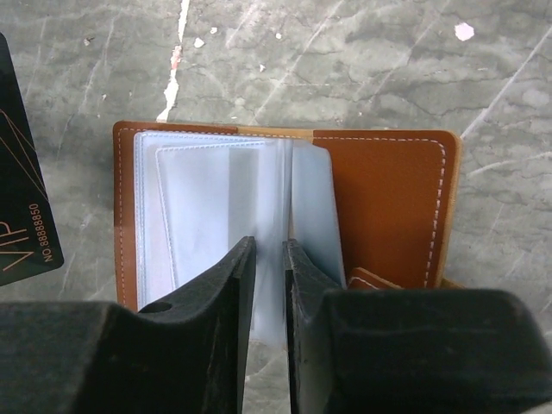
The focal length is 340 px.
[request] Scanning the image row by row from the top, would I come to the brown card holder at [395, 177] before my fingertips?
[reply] Yes
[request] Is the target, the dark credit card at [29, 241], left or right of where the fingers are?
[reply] left
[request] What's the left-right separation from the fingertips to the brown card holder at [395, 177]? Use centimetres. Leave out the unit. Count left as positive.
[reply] -4.9
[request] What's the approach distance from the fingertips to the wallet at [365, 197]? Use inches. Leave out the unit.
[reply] 0.4
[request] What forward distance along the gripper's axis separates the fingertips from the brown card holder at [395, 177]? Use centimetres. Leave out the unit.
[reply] 1.5
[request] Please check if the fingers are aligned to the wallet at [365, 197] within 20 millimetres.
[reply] No
